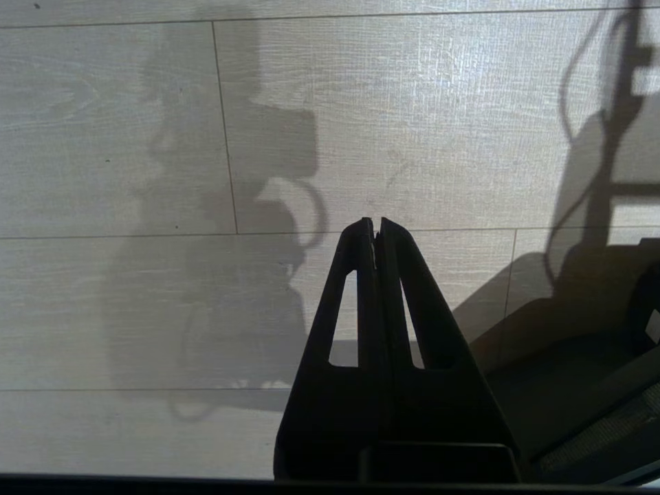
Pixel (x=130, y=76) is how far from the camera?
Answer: ~15.9 in.
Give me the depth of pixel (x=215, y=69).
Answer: ~15.7 in.
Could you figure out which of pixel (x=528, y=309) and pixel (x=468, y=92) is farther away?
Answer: Pixel (x=528, y=309).
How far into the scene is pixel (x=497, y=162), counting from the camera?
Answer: ~16.7 in.
